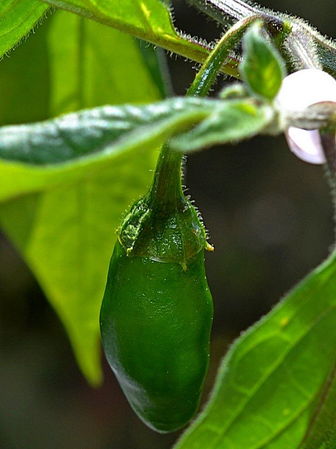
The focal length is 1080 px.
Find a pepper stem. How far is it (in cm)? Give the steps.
Pixel: (199, 87)
Edges: (155, 207), (239, 20)
Apparent size = √((239 - 155)² + (207 - 20)²) = 205 px
Physical size ≈ 3.2 cm
Depth = focal length × physical size / apparent size = 1080 × 3.2 / 205 = 16.9 cm
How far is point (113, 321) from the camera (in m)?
0.174
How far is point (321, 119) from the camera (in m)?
0.142
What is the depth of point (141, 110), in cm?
12.9
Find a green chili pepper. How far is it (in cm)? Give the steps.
Pixel: (162, 288)
Edges: (145, 422), (229, 30)
Apparent size = √((229 - 145)² + (422 - 30)²) = 401 px
Physical size ≈ 6.4 cm
Depth = focal length × physical size / apparent size = 1080 × 6.4 / 401 = 17.2 cm
